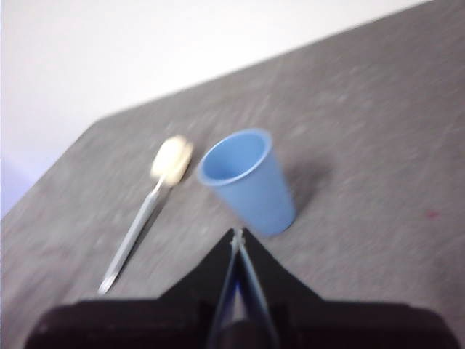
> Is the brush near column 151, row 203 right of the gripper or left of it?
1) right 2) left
2
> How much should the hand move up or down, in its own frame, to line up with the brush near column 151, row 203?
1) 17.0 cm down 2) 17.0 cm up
1
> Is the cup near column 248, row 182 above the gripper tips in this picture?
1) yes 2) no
1
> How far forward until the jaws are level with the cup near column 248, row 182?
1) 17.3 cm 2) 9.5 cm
1
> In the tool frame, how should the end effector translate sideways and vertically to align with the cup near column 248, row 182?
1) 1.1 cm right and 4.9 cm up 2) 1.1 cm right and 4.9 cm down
2
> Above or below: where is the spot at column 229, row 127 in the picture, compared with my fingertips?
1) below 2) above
2
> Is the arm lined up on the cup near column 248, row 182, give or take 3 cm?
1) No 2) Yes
1
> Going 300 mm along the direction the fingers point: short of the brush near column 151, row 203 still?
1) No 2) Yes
2
